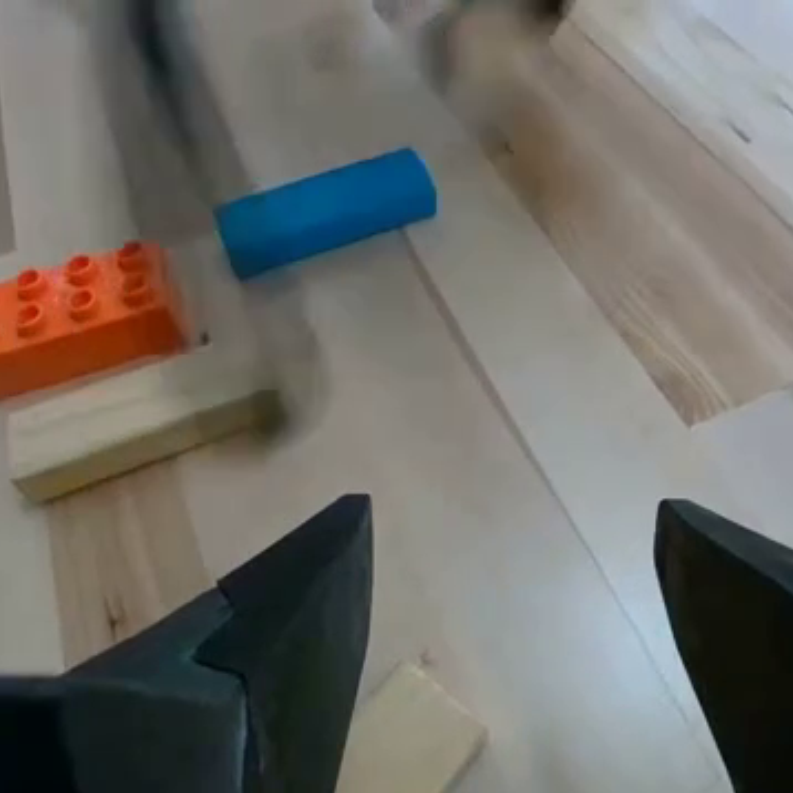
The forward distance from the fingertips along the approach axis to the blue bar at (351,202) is 163 millimetres.
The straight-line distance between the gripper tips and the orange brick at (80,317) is 170 millimetres.
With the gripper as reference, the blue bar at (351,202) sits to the left.
